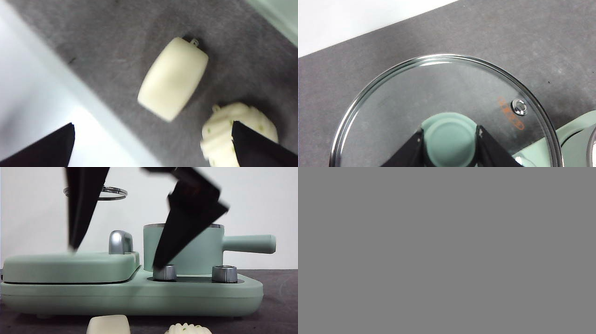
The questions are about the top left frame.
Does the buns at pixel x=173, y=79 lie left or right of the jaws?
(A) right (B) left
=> (A)
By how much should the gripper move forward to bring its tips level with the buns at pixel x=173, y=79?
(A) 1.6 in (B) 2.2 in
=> (B)
